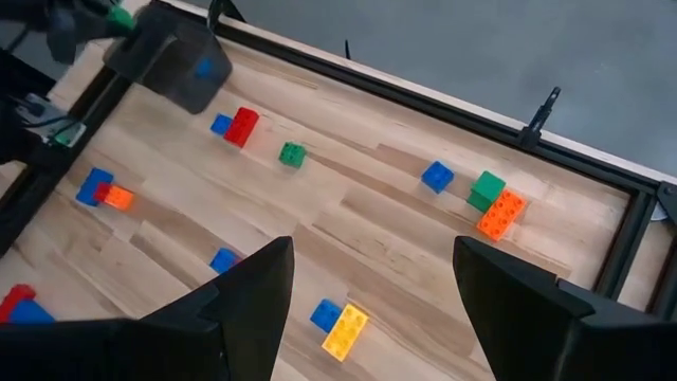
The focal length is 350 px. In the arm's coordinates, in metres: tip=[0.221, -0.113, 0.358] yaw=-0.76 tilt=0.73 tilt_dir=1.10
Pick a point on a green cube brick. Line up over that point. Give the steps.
Green cube brick: at (488, 186)
Where the gripper would land: (423, 297)
Gap right in the picture ≈ 0.087 m
Gap up in the picture ≈ 0.127 m
Picture right, in the arm's axes = (cos(yaw), sin(yaw)) = (cos(-0.76), sin(-0.76)) = (0.725, -0.689)
Picture up, in the arm's axes = (-sin(yaw), cos(yaw)) = (0.689, 0.725)
Move = gap right * picture right + gap up * picture up = 0.087 * (0.725, -0.689) + 0.127 * (0.689, 0.725) = (0.151, 0.032) m
New position = tip + move = (0.221, -0.113) + (0.151, 0.032) = (0.372, -0.081) m
Distance to move = sqrt(0.151^2 + 0.032^2) = 0.154 m
Lined up before the move (within 0.02 m)? 0.154 >= 0.02, so no
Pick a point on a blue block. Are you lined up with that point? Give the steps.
Blue block: at (325, 315)
Where the gripper would land: (423, 297)
Gap right in the picture ≈ -0.128 m
Gap up in the picture ≈ -0.024 m
Picture right, in the arm's axes = (cos(yaw), sin(yaw)) = (cos(-0.76), sin(-0.76)) = (0.725, -0.689)
Picture up, in the arm's axes = (-sin(yaw), cos(yaw)) = (0.689, 0.725)
Move = gap right * picture right + gap up * picture up = -0.128 * (0.725, -0.689) + (-0.024) * (0.689, 0.725) = (-0.109, 0.071) m
New position = tip + move = (0.221, -0.113) + (-0.109, 0.071) = (0.112, -0.042) m
Distance to move = sqrt((-0.109)^2 + 0.071^2) = 0.130 m
Lined up (within 0.02 m)? 0.130 >= 0.02, so no
